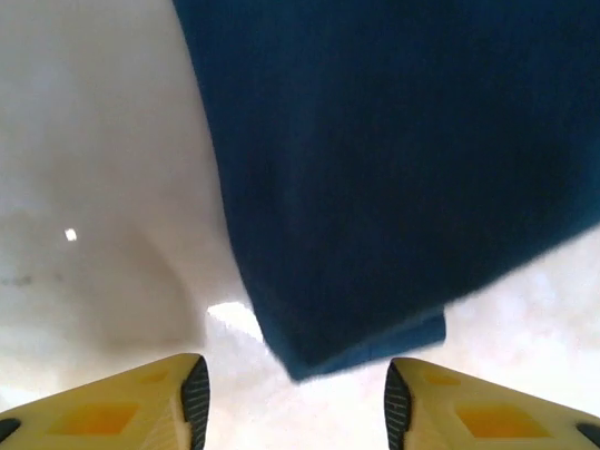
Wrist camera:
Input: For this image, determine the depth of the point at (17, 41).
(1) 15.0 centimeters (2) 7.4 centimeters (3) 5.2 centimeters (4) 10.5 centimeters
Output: 2
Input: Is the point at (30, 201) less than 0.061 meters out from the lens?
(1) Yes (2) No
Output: 2
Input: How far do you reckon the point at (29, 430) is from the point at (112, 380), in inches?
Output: 0.7 inches
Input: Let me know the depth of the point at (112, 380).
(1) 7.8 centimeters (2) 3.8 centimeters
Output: 1
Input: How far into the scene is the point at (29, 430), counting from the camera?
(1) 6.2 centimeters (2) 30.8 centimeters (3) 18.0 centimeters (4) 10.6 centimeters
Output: 1
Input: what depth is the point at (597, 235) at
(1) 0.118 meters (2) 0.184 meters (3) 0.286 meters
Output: 1
